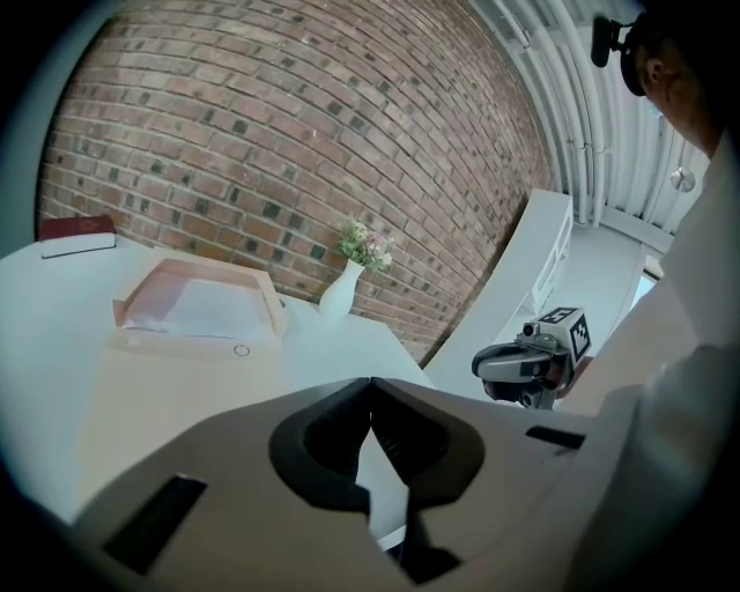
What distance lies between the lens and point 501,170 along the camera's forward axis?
2.439ft

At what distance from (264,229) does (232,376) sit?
0.422m

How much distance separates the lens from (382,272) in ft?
2.388

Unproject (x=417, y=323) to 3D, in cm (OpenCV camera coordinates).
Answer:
(28.4, 17.3, 100.1)

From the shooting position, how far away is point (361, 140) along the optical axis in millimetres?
457

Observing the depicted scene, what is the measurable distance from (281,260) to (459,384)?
3.808 feet

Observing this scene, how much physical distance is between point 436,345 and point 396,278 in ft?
2.466

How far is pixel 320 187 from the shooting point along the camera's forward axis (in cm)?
48.5

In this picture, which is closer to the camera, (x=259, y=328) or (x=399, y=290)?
(x=259, y=328)

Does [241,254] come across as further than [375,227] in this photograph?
No

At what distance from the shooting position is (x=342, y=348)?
0.482 metres

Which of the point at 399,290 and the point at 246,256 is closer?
the point at 246,256

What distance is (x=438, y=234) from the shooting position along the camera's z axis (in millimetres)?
764

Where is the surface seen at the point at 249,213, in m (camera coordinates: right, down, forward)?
(-0.356, -0.239, 0.431)

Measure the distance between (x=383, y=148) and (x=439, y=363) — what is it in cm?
123.6

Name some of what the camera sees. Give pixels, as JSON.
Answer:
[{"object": "paper", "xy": [204, 309]}]

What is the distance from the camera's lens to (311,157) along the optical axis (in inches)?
16.95

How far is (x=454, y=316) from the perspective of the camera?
45.78 inches
